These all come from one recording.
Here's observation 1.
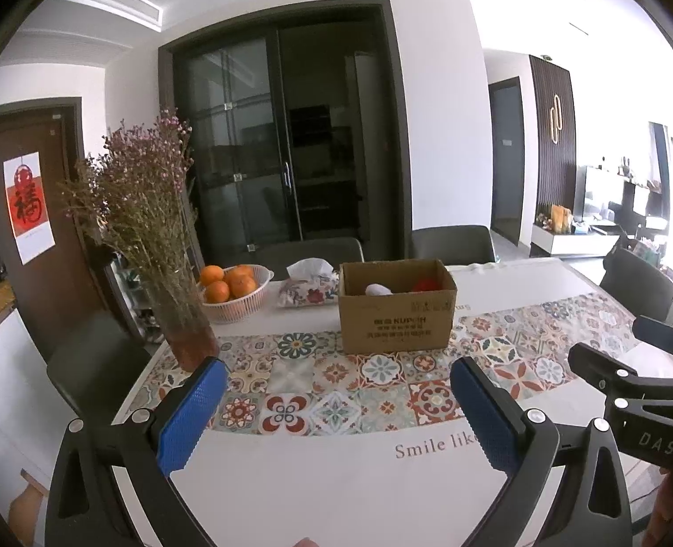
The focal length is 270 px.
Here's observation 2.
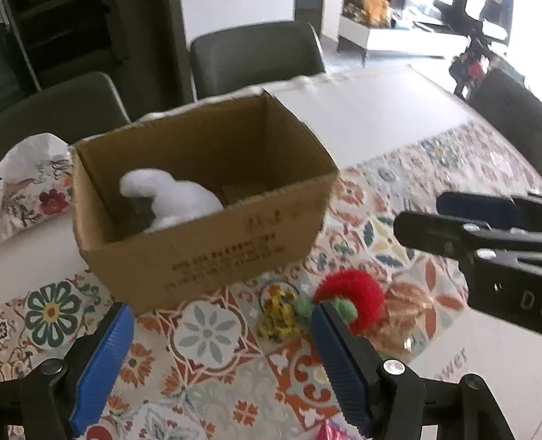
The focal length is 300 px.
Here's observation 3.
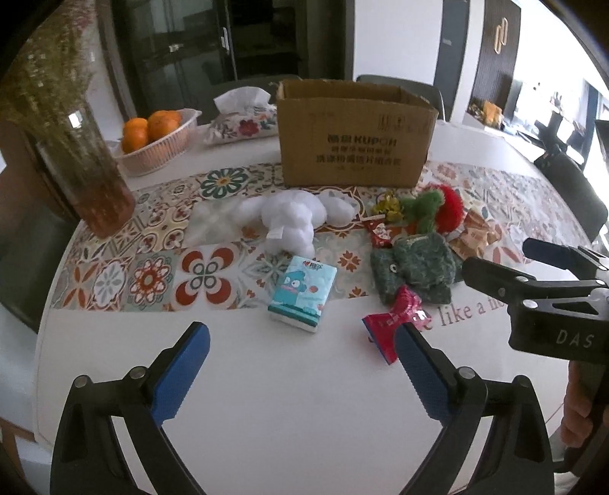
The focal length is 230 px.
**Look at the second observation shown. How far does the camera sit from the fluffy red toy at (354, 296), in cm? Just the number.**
29.1

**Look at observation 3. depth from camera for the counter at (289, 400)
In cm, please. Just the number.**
20.0

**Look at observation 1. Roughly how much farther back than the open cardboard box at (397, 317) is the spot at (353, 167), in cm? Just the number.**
131.1

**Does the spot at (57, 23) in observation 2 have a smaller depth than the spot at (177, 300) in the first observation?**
No.

